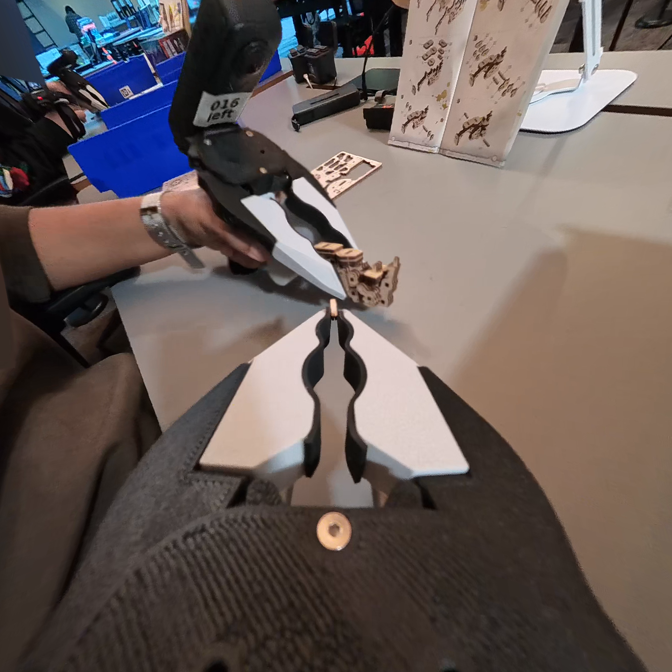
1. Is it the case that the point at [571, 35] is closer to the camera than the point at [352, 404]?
no
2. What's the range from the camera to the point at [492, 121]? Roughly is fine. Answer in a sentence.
It's 31 cm away.
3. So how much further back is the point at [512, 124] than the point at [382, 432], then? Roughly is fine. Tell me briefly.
by 22 cm
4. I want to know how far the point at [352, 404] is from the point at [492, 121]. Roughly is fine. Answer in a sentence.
They're about 38 cm apart.
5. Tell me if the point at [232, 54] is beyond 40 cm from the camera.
no
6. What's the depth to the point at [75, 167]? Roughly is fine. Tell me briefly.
Estimated at 76 cm.
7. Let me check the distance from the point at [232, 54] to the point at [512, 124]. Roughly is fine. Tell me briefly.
28 cm or so.
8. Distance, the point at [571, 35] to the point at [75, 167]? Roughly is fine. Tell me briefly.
Just about 311 cm.
